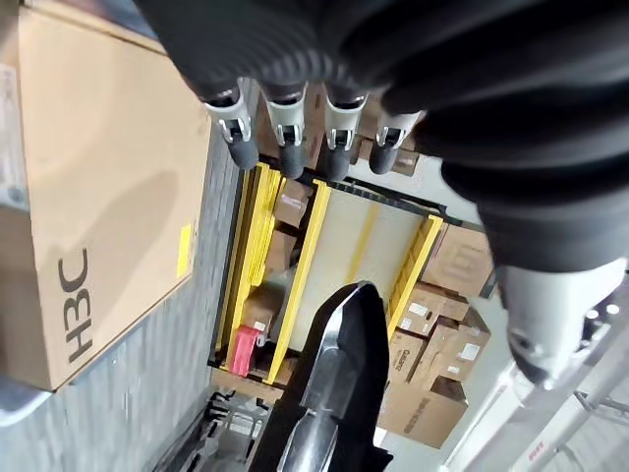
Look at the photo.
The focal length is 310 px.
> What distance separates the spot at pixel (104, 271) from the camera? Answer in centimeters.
38.7 centimeters
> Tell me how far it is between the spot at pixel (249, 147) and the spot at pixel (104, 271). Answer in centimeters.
33.8 centimeters
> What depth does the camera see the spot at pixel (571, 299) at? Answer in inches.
4.1 inches
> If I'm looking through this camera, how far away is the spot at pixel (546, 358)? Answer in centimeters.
14.0 centimeters
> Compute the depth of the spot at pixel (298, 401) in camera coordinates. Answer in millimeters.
287 millimeters
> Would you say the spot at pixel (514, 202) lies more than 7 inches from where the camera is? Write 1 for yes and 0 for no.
0
